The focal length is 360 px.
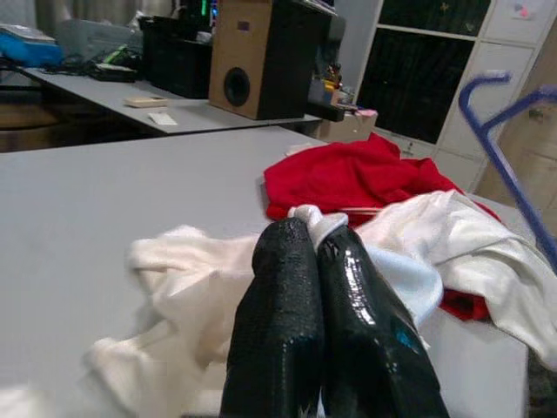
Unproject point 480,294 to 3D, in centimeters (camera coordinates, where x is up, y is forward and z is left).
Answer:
(-8.2, 35.6, -20.0)

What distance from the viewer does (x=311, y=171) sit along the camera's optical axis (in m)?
0.556

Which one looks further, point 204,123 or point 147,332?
point 204,123

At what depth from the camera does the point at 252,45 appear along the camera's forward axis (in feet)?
3.141

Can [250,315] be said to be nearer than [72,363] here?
Yes

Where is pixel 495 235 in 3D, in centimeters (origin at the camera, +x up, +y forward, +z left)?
(-2.6, 41.6, -25.2)

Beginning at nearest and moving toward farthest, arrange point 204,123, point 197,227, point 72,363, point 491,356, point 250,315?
point 250,315
point 72,363
point 491,356
point 197,227
point 204,123

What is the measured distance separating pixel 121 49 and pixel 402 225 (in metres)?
1.279

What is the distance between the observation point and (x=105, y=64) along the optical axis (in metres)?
1.196

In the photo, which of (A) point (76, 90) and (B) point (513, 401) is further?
(A) point (76, 90)

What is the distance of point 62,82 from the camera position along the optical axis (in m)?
1.022

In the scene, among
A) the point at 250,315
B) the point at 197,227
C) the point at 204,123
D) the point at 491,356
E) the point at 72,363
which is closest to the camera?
the point at 250,315

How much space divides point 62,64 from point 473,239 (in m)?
1.316

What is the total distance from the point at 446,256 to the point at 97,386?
1.121 feet

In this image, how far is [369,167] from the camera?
0.534 meters

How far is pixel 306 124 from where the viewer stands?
124.3cm

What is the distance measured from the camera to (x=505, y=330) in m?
0.345

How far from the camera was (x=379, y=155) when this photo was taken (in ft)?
1.786

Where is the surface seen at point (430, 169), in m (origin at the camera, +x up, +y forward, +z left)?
(0.065, 0.526, -0.222)

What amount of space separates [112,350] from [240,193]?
0.326 m

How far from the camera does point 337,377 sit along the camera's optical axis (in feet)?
0.204

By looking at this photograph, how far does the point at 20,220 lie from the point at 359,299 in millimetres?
428
